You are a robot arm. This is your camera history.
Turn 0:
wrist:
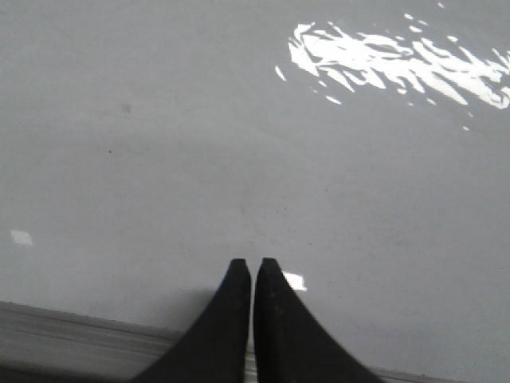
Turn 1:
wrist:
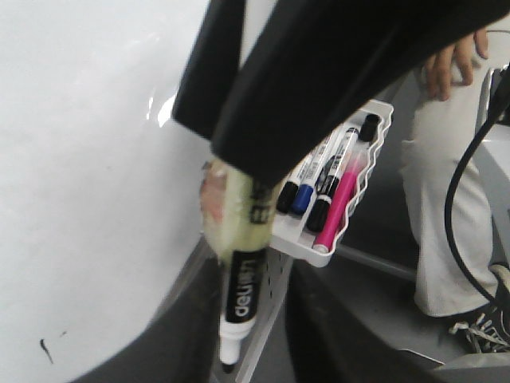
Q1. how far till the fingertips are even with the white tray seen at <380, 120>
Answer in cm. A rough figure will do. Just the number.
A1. 41

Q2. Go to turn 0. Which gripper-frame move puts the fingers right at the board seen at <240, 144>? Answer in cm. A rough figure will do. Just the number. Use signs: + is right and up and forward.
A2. (+0, +3, +6)

